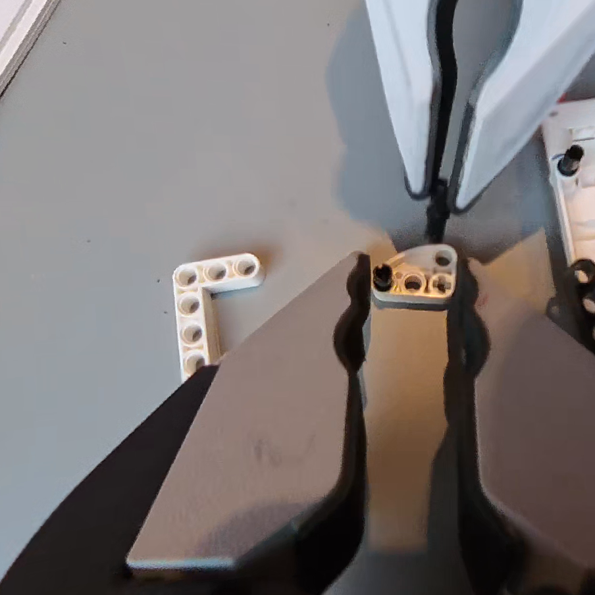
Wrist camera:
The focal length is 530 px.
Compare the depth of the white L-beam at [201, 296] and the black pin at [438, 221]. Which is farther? the white L-beam
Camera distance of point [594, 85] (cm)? 15.6 cm
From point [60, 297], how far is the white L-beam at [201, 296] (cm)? 4.2 cm
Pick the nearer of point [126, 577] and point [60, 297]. point [126, 577]
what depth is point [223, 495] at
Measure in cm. 7.5 cm
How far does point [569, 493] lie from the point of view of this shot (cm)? 6.5 cm
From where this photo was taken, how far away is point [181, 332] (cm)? 15.3 cm
